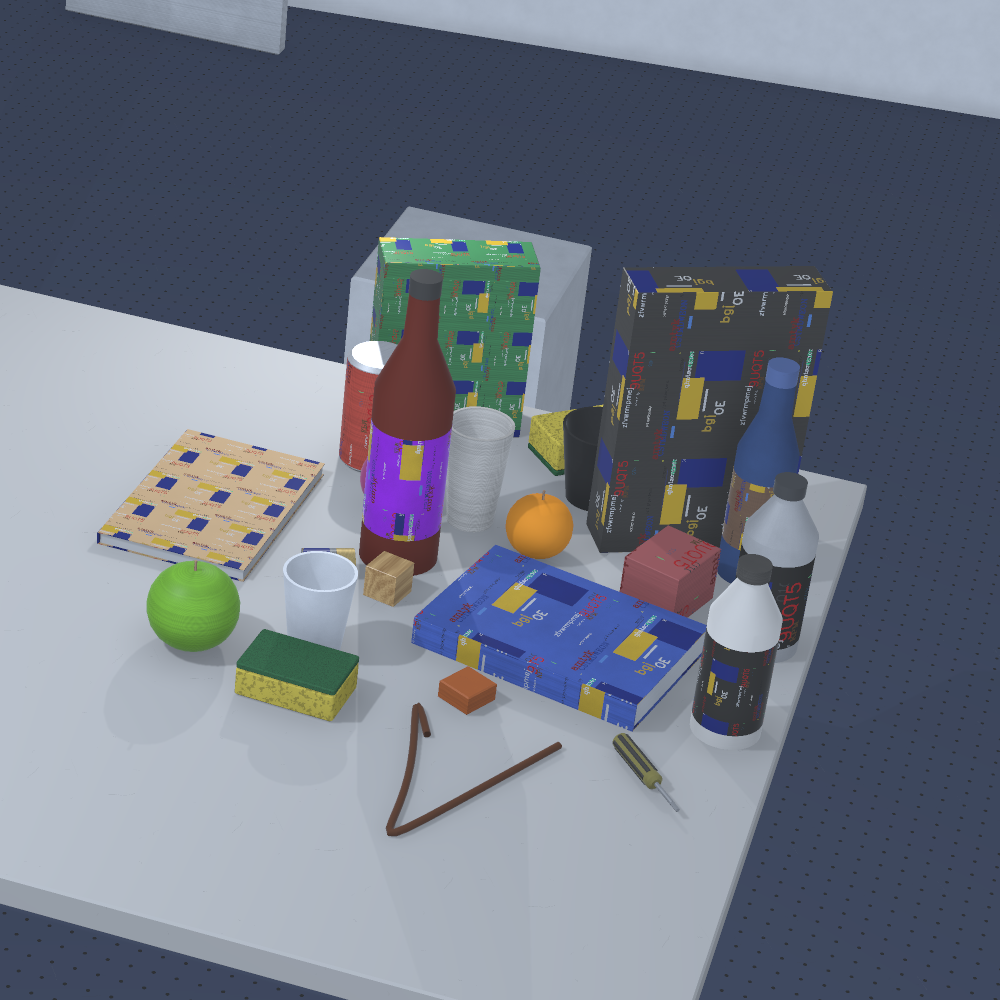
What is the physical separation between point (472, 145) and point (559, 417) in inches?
110.09

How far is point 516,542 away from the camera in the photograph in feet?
8.511

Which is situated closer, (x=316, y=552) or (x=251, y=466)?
(x=316, y=552)

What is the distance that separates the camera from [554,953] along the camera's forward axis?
212.2cm

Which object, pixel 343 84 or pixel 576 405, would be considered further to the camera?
pixel 343 84

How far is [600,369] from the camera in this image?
4.731m

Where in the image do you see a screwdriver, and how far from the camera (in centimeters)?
(640,765), 232.3 centimeters

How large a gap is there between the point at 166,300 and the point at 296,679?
2525 mm

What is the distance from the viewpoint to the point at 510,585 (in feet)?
8.263

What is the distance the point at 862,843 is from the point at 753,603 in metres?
1.409

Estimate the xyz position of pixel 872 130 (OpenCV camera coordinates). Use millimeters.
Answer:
(803, -796, 5797)

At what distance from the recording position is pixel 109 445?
271.6 centimetres

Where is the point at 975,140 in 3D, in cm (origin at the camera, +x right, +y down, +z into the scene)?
(102.7, -77.7, 581.0)

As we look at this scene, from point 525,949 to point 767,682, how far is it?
374 mm

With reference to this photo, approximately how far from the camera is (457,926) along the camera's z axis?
213.8 cm

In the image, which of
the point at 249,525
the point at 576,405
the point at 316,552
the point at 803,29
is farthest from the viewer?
the point at 803,29

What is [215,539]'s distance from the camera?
8.404ft

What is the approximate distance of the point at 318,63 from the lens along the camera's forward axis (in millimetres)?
5789
